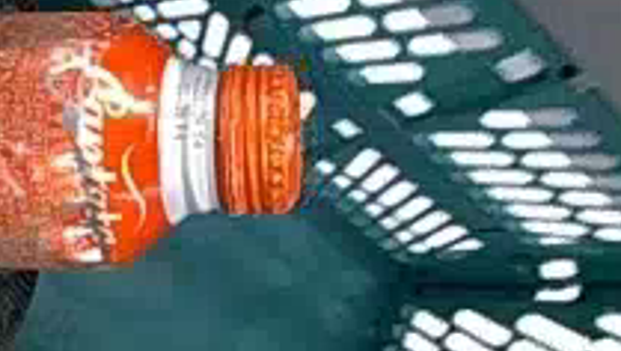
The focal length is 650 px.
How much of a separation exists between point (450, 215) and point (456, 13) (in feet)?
0.445

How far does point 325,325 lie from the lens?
1.275ft

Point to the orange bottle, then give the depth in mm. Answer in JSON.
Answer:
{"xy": [37, 141], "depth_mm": 130}

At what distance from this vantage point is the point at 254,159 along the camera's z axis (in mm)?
143

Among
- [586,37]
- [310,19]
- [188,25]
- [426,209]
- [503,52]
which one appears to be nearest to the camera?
[586,37]

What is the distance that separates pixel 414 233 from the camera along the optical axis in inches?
14.46

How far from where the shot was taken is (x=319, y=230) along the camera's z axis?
39.7 centimetres

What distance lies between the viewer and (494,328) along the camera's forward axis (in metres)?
0.337

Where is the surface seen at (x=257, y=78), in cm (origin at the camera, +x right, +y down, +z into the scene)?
(-1.2, -2.2, 14.6)

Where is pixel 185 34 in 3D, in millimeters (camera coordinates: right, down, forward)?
(-60, -68, 303)

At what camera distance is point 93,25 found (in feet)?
0.461

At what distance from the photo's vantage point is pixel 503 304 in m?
0.345

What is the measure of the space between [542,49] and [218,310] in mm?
219

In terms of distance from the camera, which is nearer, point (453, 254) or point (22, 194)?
point (22, 194)

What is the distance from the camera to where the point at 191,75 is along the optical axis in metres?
0.145

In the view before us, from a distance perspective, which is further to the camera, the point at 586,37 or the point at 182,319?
the point at 182,319

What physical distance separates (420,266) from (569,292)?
0.100 m
